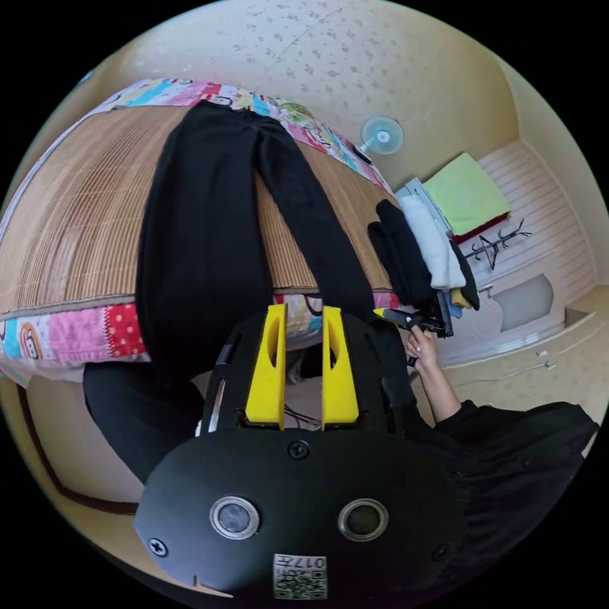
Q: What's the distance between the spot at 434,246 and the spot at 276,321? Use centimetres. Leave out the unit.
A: 45.4
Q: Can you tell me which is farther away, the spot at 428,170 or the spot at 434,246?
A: spot at 428,170
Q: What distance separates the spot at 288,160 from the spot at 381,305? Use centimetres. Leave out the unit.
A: 41.7
